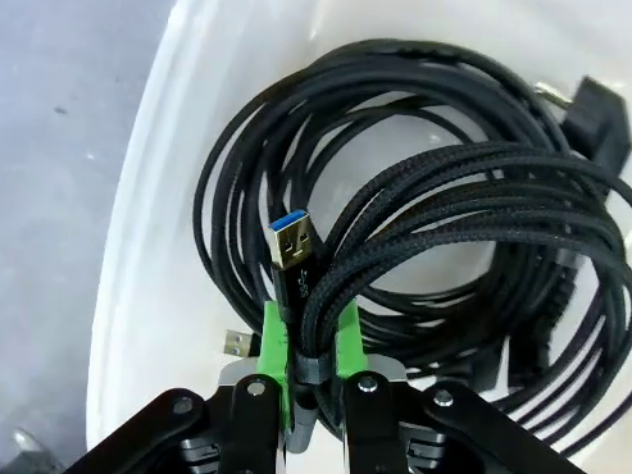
| spatial distance the chunky black plug at (596, 115) to the blue-tongued USB plug at (291, 245) | 15.2 cm |
| the chunky black plug at (596, 115) z-depth | 18.0 cm |
| pixel (364, 273) distance from viewpoint | 13.6 cm |
| range to the blue-tongued USB plug at (291, 245) | 13.9 cm |
| farther item, pixel (587, 115) vs pixel (471, 282) | pixel (471, 282) |
| lens-to-pixel (573, 71) distance | 21.3 cm |
| depth at pixel (389, 443) | 9.0 cm |
| pixel (331, 220) distance to camera | 25.4 cm |
